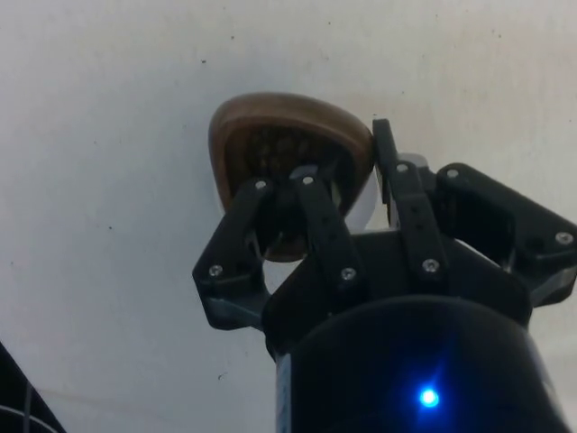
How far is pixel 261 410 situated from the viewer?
0.647m

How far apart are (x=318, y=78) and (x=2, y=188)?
0.295 metres

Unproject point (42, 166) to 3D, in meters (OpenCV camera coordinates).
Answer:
(-0.208, -0.050, 0.464)

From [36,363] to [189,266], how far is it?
0.835ft

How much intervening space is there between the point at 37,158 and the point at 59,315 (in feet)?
0.629

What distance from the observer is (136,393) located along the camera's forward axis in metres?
0.649

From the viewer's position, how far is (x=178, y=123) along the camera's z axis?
0.428m

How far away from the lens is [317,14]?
37.0cm

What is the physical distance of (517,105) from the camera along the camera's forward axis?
395 mm

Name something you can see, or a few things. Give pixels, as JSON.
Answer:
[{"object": "cup", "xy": [279, 150]}]

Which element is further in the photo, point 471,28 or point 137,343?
point 137,343

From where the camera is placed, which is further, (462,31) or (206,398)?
(206,398)

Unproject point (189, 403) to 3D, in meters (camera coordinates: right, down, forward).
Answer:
(-0.119, 0.209, 0.651)

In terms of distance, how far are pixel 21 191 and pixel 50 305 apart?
142 mm

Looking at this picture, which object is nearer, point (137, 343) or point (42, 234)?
point (42, 234)

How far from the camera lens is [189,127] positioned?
0.429 metres

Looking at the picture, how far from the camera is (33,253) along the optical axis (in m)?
0.527

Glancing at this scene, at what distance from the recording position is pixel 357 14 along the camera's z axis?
1.207ft
